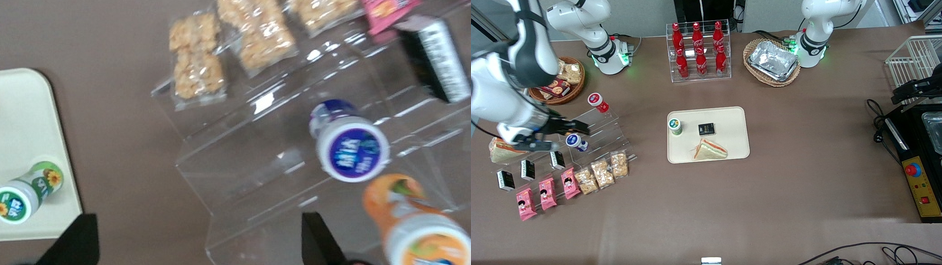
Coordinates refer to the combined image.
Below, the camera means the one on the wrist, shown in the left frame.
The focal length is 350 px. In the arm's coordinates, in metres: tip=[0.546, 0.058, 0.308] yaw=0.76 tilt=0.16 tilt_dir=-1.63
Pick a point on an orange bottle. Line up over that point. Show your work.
Orange bottle: pixel (424, 236)
Where the gripper would land: (246, 80)
Gap right in the picture: about 0.137 m
Gap up in the picture: about -0.065 m
Picture right, in the arm's axes = (cos(yaw), sin(yaw)) = (cos(0.76), sin(0.76)) = (0.725, 0.689)
Picture up, in the arm's axes = (-sin(yaw), cos(yaw)) = (-0.689, 0.725)
Move = gap right * picture right + gap up * picture up = 0.137 * (0.725, 0.689) + (-0.065) * (-0.689, 0.725) = (0.144, 0.047) m
Target = tip + move = (0.546, 0.058) + (0.144, 0.047) = (0.690, 0.105) m
Distance to move = sqrt(0.144^2 + 0.047^2) = 0.151 m
Lined up before the move (within 0.02 m)? 0.151 >= 0.02, so no
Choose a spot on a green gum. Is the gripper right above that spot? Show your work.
Green gum: pixel (26, 194)
Where the gripper would land: (246, 80)
Gap right in the picture: about -0.277 m
Gap up in the picture: about -0.131 m
Picture right, in the arm's axes = (cos(yaw), sin(yaw)) = (cos(0.76), sin(0.76)) = (0.725, 0.689)
Picture up, in the arm's axes = (-sin(yaw), cos(yaw)) = (-0.689, 0.725)
Move = gap right * picture right + gap up * picture up = -0.277 * (0.725, 0.689) + (-0.131) * (-0.689, 0.725) = (-0.111, -0.286) m
Target = tip + move = (0.546, 0.058) + (-0.111, -0.286) = (0.435, -0.228) m
Distance to move = sqrt((-0.111)^2 + (-0.286)^2) = 0.307 m
Lined up (within 0.02 m)? 0.307 >= 0.02, so no
